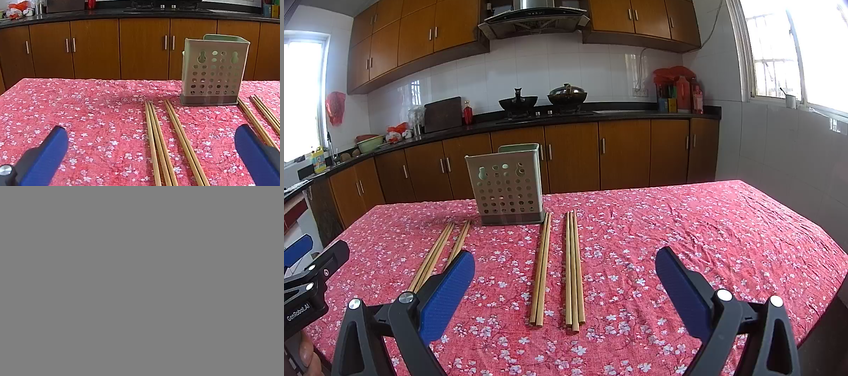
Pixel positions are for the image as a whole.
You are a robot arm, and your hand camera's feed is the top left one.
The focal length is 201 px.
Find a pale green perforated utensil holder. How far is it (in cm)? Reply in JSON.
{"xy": [214, 71], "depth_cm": 39.6}
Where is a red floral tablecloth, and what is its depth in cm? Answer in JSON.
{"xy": [75, 120], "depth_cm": 35.8}
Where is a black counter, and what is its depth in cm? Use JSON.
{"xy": [121, 12], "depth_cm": 147.9}
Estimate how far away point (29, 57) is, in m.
1.49
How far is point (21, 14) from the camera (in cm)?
174.1
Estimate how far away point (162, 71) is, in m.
1.62
